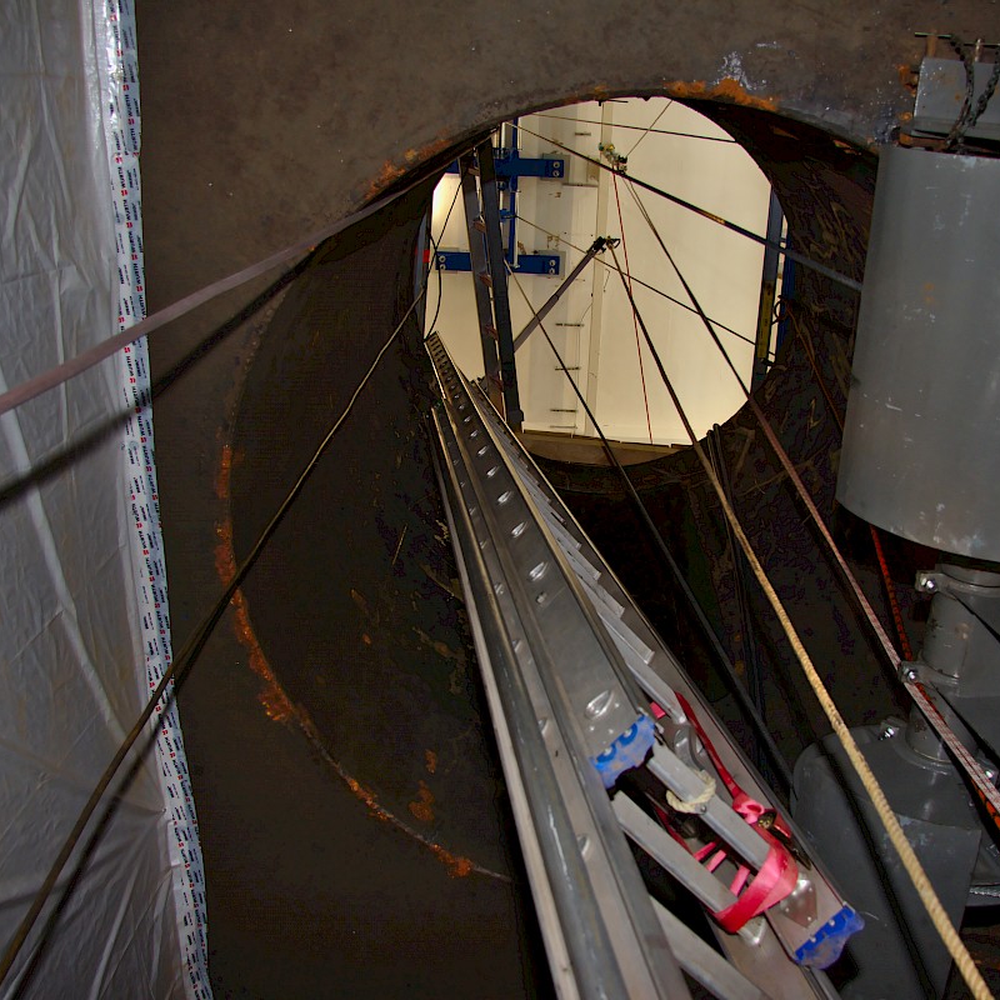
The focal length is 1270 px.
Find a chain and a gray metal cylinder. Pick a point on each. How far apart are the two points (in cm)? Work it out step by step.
Chain: at (969, 89), depth ≈ 244.4 cm
Gray metal cylinder: at (956, 345), depth ≈ 236.2 cm
Gap across the image ≈ 50.5 cm
Depth gap = 244.4 - 236.2 = 8.2 cm
Total distance = √(gap across the image² + depth gap²) = √(50.5² + 8.2²) = 51.2 cm
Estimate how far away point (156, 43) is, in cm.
285.1
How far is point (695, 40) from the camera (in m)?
2.784
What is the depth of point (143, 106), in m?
2.898
